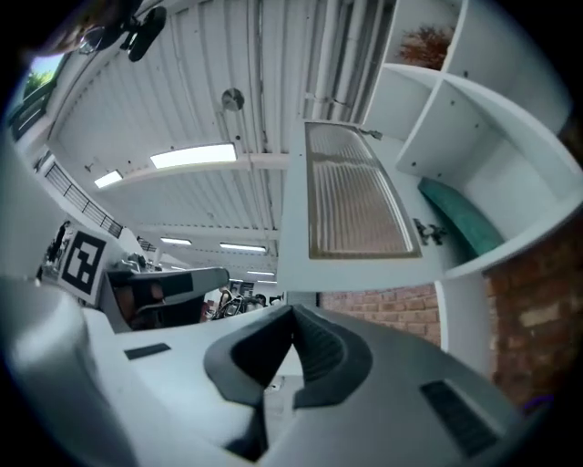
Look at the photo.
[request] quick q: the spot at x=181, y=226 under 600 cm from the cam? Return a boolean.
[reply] true
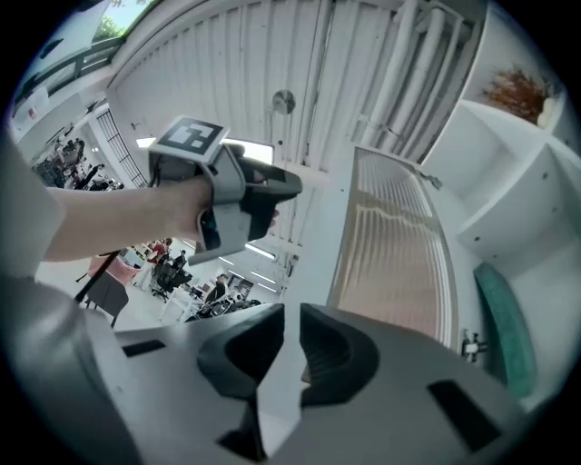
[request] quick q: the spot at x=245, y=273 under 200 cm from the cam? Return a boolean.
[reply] false
